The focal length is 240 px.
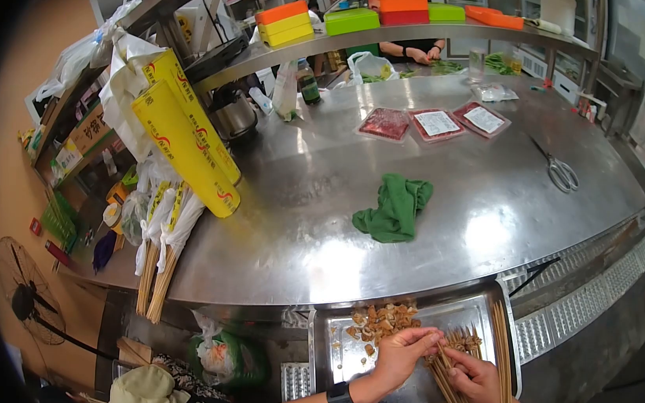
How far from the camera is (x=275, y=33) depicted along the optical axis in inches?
19.23

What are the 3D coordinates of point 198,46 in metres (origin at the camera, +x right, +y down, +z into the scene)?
(-0.462, -0.550, 0.654)

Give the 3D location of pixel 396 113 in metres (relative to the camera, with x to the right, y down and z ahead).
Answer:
(0.214, -0.258, 0.651)

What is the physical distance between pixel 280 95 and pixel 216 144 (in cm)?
36.5

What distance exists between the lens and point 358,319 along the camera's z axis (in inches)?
17.08

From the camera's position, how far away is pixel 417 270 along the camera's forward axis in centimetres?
38.2

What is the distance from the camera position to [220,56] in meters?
0.49

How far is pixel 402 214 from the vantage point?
408 millimetres

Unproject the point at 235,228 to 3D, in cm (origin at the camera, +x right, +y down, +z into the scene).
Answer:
(-21.4, 6.6, 56.5)

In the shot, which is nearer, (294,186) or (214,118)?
(294,186)

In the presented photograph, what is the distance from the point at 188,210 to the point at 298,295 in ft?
1.23

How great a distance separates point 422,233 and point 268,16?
596 millimetres

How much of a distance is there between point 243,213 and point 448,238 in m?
0.47

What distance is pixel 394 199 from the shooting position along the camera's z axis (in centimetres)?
41.3

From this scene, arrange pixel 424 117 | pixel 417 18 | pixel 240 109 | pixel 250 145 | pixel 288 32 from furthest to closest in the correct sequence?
pixel 250 145 > pixel 240 109 > pixel 424 117 > pixel 288 32 > pixel 417 18

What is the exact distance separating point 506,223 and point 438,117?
0.37m

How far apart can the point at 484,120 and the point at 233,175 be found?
738 mm

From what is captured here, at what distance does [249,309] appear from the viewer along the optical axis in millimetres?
850

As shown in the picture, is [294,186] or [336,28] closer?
[336,28]

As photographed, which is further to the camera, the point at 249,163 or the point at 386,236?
the point at 249,163

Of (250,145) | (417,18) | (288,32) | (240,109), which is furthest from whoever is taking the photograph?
(250,145)

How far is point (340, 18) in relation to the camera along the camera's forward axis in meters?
0.41

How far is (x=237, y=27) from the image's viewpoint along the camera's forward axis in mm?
2584
